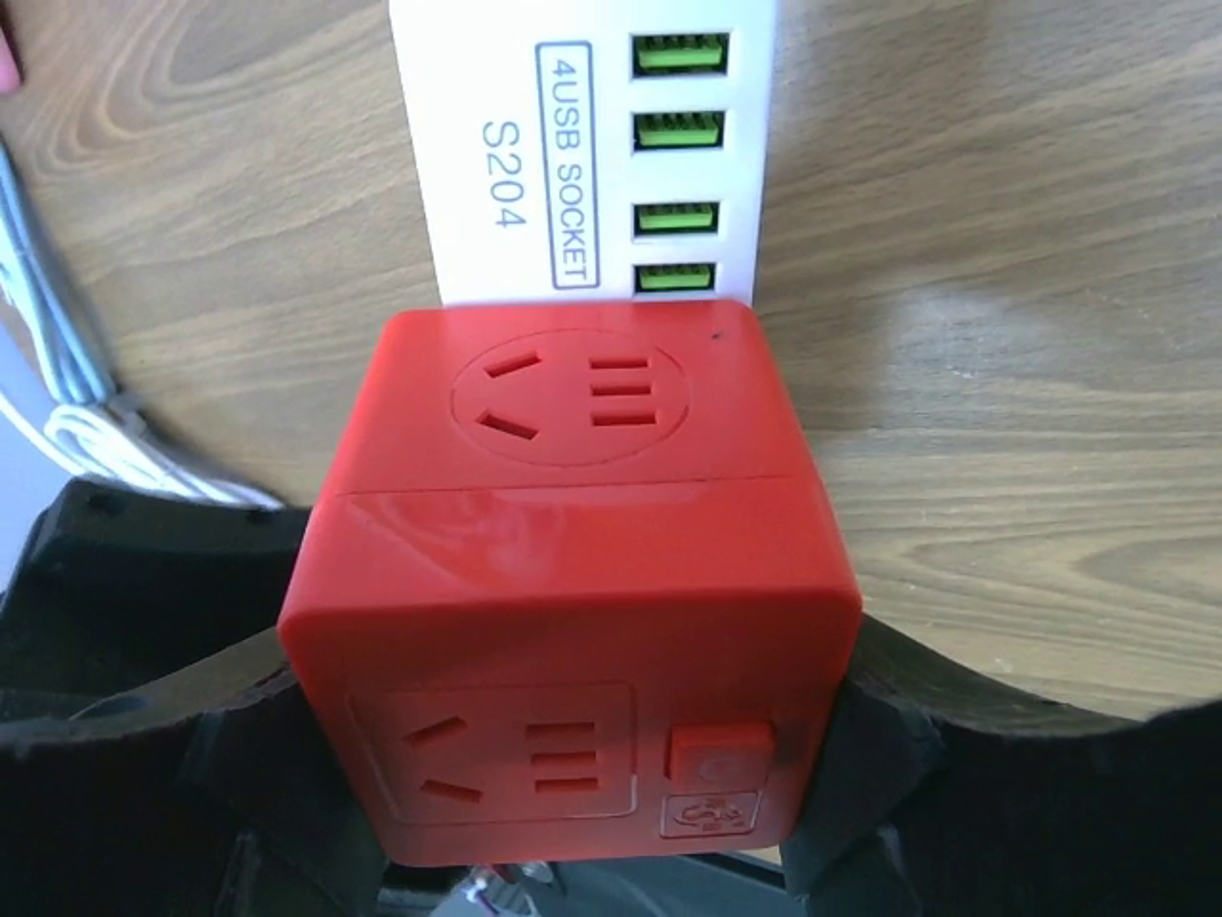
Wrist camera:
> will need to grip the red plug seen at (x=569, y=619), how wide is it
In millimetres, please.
58mm
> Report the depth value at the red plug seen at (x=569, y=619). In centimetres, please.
8cm
